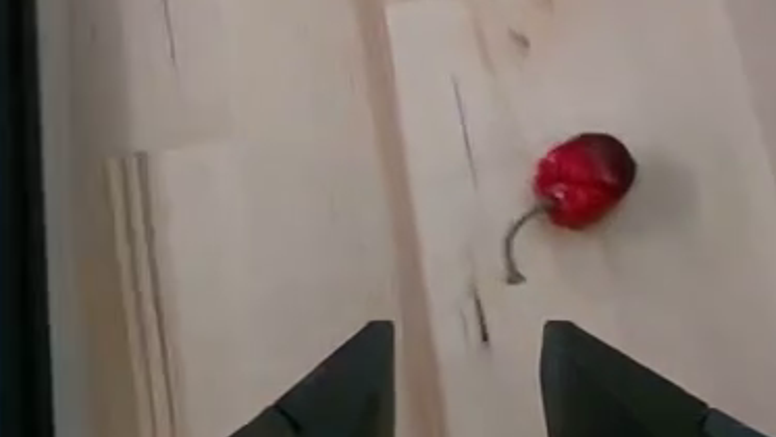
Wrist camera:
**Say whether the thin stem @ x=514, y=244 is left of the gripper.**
No

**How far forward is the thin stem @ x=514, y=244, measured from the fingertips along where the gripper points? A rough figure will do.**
0.06 m

